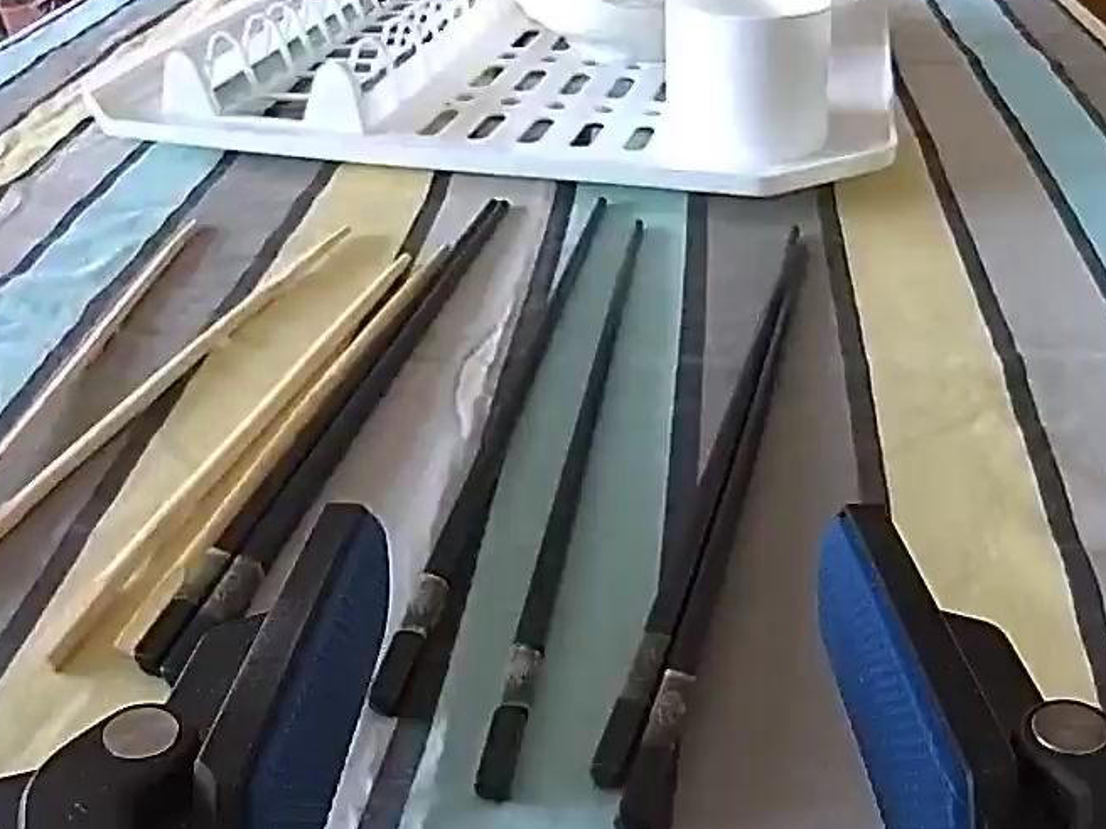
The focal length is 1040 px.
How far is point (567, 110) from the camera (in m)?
0.471
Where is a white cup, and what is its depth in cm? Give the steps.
Pixel: (747, 48)
Opposite edges: (666, 72), (826, 72)
Size in the image = 826 - 666 = 160 px
Real size ≈ 6.3 cm
Depth = focal length * real size / size in the image = 1040 * 6.3 / 160 = 41.0 cm
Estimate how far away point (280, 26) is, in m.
0.534
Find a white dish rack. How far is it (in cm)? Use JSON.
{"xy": [513, 93], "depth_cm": 49.1}
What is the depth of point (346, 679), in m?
0.096
